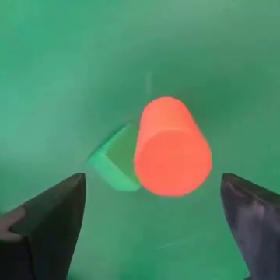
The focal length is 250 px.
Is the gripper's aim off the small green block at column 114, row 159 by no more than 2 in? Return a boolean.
true
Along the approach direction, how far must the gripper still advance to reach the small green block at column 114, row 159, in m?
0.054
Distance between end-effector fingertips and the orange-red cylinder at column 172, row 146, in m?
0.020
